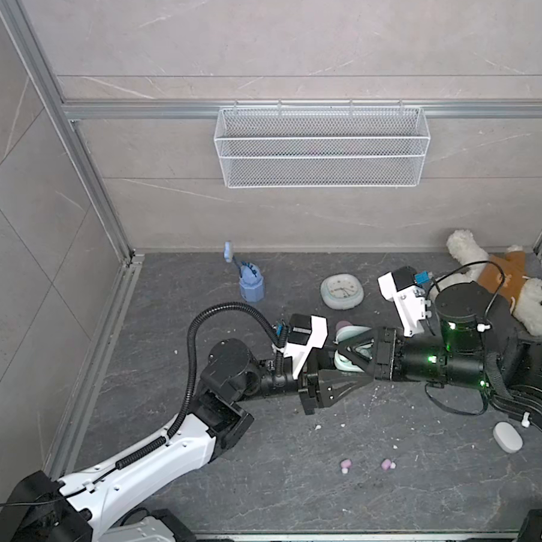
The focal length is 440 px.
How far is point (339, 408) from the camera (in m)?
0.94
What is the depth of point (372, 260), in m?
1.21
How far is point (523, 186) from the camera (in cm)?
110.7
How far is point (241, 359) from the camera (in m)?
0.56
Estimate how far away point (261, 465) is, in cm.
86.0
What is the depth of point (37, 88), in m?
0.88
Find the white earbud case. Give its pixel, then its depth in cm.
(505, 438), 86.4 cm
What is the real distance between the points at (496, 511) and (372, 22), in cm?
93.7
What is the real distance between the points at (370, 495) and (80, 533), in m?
0.56
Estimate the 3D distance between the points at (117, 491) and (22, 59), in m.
0.83
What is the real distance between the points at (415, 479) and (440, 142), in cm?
73.7
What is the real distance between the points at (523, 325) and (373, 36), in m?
0.72
